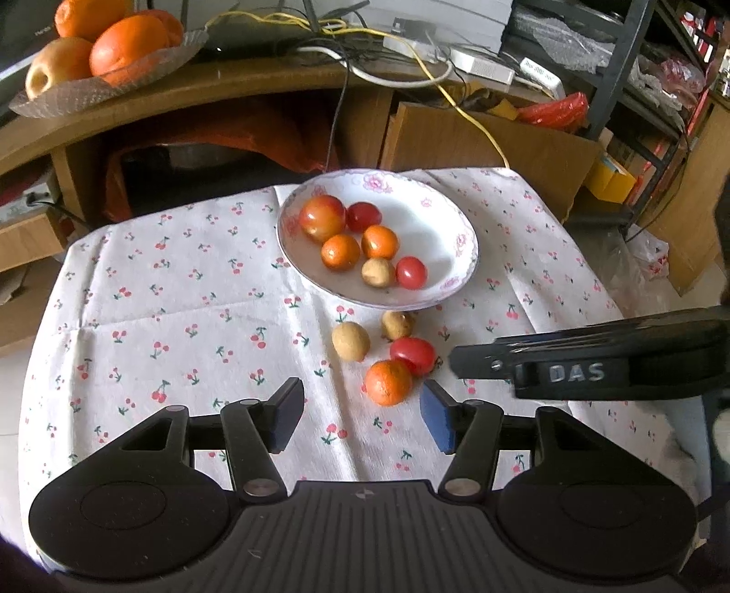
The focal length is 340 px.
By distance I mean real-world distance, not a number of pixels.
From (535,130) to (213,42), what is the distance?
46.3 cm

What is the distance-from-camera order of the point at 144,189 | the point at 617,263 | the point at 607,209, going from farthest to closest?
the point at 607,209 > the point at 617,263 > the point at 144,189

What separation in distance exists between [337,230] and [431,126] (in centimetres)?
20.5

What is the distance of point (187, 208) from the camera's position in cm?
31.5

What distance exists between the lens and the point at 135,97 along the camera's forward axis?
223mm

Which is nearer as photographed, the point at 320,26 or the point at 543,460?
the point at 543,460

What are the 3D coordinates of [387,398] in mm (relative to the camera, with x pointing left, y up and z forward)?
(-15, -59, 218)

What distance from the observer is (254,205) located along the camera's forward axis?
330mm

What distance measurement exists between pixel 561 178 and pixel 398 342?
0.494m

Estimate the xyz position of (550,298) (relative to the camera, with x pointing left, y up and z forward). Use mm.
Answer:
(-191, 11, 313)

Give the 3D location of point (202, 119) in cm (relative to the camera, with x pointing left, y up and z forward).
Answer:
(20.7, 24.2, 35.4)

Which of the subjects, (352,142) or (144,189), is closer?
(144,189)

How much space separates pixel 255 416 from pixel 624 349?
0.374 ft

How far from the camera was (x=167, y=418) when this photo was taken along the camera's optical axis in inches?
3.19

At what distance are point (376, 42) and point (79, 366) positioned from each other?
71.7 centimetres

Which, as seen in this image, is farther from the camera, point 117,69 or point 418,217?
point 418,217

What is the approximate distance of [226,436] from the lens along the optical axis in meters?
0.079

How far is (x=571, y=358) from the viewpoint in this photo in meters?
0.099

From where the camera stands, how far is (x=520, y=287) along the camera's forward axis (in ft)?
1.022

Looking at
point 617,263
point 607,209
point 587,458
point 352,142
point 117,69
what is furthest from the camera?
point 607,209

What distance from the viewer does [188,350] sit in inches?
9.03

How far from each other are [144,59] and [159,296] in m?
0.216

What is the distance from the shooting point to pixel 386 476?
20.0cm
